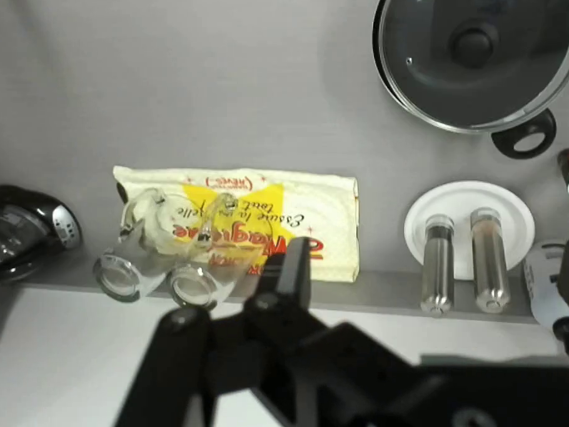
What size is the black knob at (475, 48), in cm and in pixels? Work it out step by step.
True size ≈ 4.9 cm
Edges: (453, 38), (490, 56)
Apparent size = sqrt((490 - 453)^2 + (56 - 38)^2) = 41 px
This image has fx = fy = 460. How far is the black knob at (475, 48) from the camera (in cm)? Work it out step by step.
Depth = focal length * true size / apparent size = 460 * 4.9 / 41 = 55.0 cm
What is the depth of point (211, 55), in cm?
77.6
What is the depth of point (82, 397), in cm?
91.4
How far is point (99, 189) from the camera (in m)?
1.01
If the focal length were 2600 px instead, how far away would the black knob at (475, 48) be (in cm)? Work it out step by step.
Depth = focal length * true size / apparent size = 2600 * 4.9 / 41 = 310.7 cm
